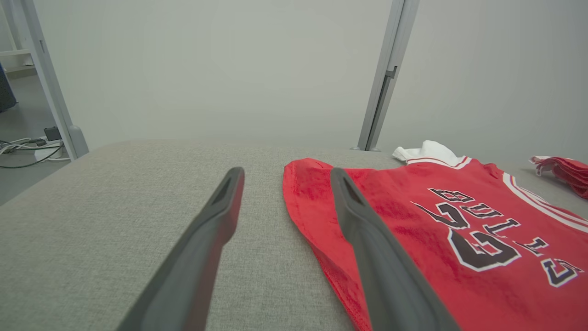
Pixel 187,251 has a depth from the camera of 6 centimeters.
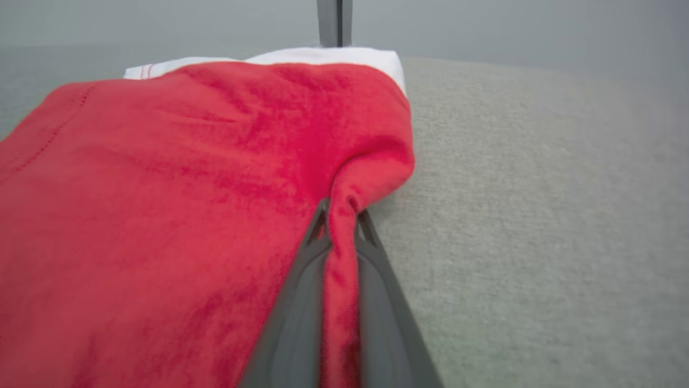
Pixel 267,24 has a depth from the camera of 50 centimeters.
